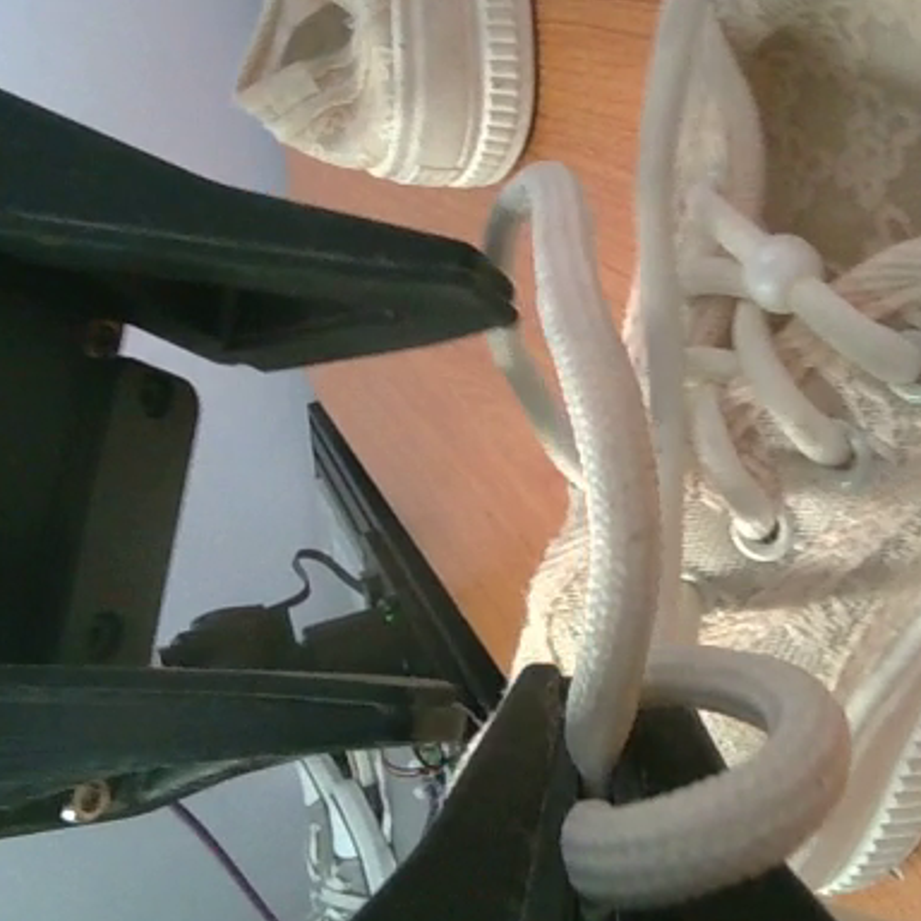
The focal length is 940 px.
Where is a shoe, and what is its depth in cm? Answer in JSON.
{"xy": [387, 65], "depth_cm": 28.0}
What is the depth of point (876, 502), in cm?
11.6
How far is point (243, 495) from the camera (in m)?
0.83
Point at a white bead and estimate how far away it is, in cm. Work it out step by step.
Position in the image: (783, 262)
Endpoints: (754, 300), (808, 242)
Span in pixels = sqrt((808 - 754)**2 + (300 - 242)**2) = 79 px
Actual span ~ 1.0 cm
Depth = focal length * actual span / span in pixels = 940 * 1.0 / 79 = 11.9 cm
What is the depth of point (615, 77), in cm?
25.4
